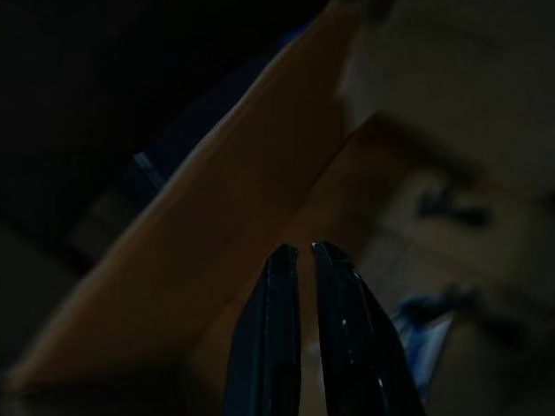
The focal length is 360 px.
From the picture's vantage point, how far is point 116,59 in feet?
1.007

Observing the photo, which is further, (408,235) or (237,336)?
(408,235)

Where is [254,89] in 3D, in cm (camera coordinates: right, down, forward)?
(-1.8, -9.6, 29.2)

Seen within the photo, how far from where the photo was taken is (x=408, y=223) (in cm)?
33.8

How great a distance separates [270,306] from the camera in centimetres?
7.6

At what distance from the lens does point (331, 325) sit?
74 millimetres

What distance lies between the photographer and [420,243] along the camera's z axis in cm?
32.5

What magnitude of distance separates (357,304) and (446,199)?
0.974 feet

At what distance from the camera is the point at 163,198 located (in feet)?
0.861

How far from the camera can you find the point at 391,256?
1.078ft

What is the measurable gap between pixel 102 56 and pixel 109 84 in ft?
0.072

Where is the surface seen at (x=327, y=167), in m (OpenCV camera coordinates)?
(0.056, -0.046, 0.405)

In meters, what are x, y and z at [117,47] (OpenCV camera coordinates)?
(-0.136, -0.136, 0.304)

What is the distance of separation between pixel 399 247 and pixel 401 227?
0.021 meters

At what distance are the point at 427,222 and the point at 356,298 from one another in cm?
28.3

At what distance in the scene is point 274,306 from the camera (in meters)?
0.076

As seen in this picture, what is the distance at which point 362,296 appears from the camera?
3.12 inches

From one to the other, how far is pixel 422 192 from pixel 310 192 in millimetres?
116
